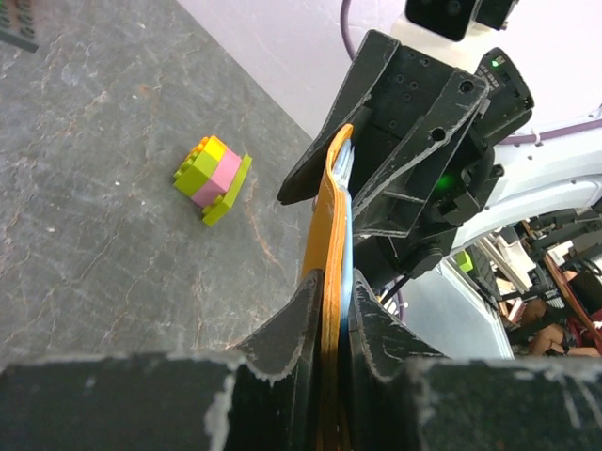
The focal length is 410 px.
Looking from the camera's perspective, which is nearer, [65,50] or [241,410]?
[241,410]

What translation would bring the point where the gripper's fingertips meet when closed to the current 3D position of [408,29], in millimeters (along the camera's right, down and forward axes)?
(56, -143, 103)

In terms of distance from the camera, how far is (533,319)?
3.205 m

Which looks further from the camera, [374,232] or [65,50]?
[65,50]

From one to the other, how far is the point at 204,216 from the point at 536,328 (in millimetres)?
3535

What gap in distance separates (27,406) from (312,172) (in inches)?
7.04

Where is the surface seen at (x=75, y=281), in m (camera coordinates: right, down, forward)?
(-0.139, 0.035, 0.267)

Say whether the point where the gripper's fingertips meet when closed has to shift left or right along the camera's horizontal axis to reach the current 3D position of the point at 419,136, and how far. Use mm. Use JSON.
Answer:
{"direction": "right", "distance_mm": 51}

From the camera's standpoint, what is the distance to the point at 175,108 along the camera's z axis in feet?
1.493

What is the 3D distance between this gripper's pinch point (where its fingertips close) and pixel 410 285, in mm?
543

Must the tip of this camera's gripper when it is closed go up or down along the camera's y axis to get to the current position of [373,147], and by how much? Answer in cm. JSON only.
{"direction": "up", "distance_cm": 6.8}

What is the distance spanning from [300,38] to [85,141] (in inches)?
16.96

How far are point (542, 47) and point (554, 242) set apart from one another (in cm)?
90.1

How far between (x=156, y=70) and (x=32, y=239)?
10.85 inches

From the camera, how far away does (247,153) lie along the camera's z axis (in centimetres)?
51.5

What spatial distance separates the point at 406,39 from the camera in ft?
0.826

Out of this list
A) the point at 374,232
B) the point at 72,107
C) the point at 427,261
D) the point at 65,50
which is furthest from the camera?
the point at 427,261

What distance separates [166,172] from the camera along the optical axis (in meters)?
0.385

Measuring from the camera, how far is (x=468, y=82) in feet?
0.715

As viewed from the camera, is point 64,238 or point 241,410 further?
point 64,238

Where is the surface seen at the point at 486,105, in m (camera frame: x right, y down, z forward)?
(0.114, -0.074, 0.239)

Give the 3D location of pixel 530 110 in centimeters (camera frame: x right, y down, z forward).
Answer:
(17.7, -8.9, 29.7)

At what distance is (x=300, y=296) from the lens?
4.47 inches

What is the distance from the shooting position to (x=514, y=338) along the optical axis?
325.5 cm

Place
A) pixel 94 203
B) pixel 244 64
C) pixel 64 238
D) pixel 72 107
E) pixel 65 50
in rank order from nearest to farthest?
pixel 64 238 → pixel 94 203 → pixel 72 107 → pixel 65 50 → pixel 244 64

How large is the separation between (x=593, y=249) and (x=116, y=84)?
4618mm

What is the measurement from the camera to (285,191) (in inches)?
7.83
